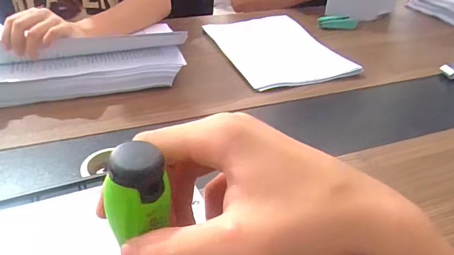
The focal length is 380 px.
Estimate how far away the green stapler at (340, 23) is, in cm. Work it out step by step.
Edge pixels: (317, 22), (358, 23)
Real span ≈ 10.2 cm
Span in the image = √((358 − 317)² + (23 − 22)²) = 41 px
Depth = focal length × real span ÷ span in the image = 380 × 10.2 ÷ 41 = 94.5 cm
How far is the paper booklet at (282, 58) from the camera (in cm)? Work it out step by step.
Edge pixels: (202, 26), (362, 71)
Real span ≈ 34.7 cm
Span in the image = √((362 − 202)² + (71 − 26)²) = 166 px
Depth = focal length × real span ÷ span in the image = 380 × 34.7 ÷ 166 = 79.4 cm
